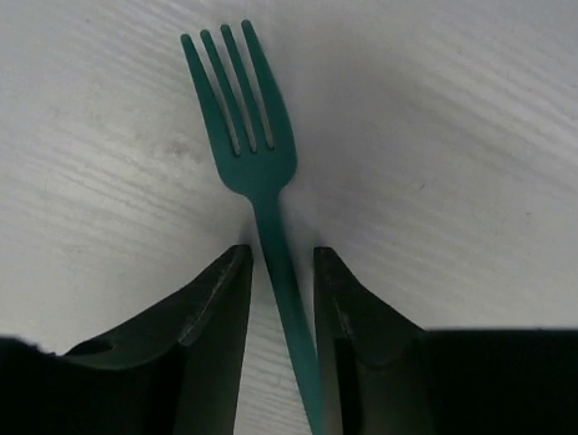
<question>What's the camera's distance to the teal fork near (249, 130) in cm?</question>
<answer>Roughly 13.6 centimeters.</answer>
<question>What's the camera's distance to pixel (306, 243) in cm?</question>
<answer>Roughly 14.8 centimeters.</answer>
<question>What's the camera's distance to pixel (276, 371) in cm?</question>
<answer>Roughly 16.8 centimeters.</answer>
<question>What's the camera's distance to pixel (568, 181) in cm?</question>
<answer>Roughly 14.0 centimeters.</answer>
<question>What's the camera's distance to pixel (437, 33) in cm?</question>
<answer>Roughly 12.3 centimeters.</answer>
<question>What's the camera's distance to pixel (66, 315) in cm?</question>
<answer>Roughly 15.9 centimeters.</answer>
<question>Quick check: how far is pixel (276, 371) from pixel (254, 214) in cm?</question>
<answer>They're about 5.9 centimeters apart.</answer>
